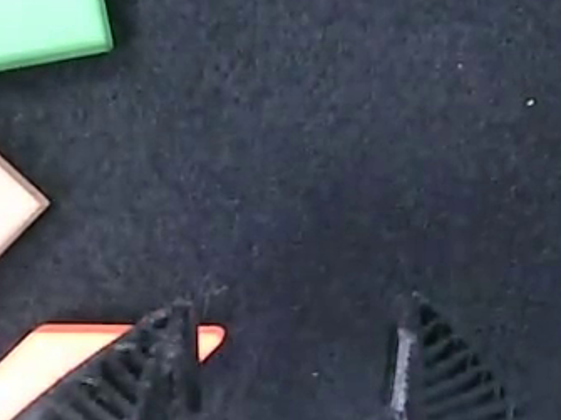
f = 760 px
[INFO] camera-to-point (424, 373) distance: 4.3 inches
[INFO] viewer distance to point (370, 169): 5.8 inches
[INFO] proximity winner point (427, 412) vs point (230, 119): point (427, 412)
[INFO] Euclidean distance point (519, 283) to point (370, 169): 1.5 inches
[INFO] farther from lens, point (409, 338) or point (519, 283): point (519, 283)
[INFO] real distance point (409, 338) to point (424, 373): 0.4 inches
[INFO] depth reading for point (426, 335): 4.7 inches
